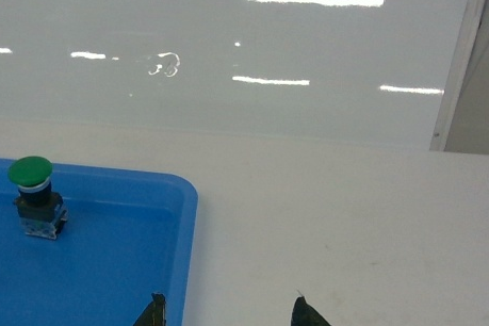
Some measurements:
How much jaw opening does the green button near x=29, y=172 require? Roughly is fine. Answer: 4 cm
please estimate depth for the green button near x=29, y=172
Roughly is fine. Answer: 37 cm
